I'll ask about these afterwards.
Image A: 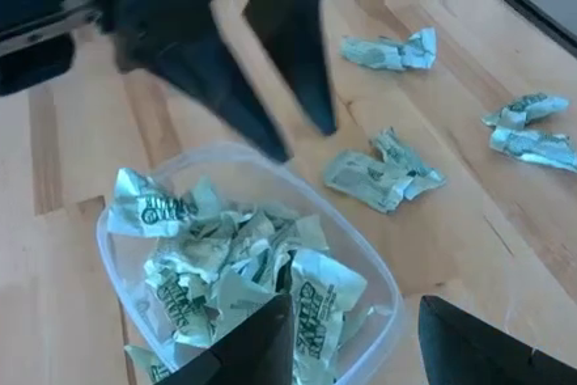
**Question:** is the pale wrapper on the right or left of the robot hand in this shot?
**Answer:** right

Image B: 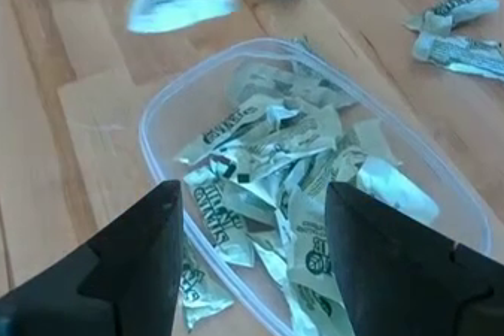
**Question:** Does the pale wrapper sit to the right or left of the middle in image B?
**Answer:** right

